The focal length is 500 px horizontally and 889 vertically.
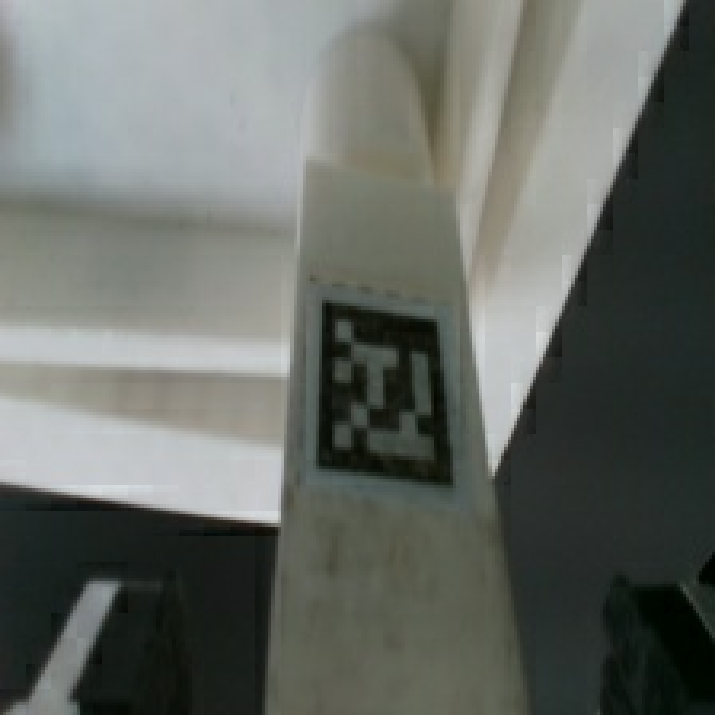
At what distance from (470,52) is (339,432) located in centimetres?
6.2

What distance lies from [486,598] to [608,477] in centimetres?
16.4

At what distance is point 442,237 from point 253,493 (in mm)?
81

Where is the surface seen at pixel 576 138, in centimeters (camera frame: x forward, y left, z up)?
(10.8, -4.6, 2.6)

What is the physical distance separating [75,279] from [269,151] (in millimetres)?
52

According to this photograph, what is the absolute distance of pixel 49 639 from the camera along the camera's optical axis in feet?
0.737

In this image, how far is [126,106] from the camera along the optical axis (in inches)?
4.95

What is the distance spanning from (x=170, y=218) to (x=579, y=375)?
139 millimetres

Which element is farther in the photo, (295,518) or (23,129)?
(23,129)

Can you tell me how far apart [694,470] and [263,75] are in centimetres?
19.3

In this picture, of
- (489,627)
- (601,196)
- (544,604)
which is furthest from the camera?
(544,604)

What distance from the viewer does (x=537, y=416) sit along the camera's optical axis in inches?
7.37

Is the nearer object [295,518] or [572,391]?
[295,518]

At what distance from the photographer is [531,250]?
0.390 feet

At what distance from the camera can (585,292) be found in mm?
164

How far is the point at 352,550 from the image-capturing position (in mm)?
65

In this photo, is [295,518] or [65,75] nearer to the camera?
[295,518]

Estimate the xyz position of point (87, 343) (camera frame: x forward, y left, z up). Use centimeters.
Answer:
(12.1, 6.6, 0.1)

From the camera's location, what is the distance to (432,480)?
0.071m

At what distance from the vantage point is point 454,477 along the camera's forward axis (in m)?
0.072

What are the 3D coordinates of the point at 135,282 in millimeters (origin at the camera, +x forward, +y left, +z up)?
(128, 58, 10)

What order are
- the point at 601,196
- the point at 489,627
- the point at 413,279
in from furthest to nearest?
the point at 601,196 → the point at 413,279 → the point at 489,627

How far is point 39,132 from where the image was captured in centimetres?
12.7
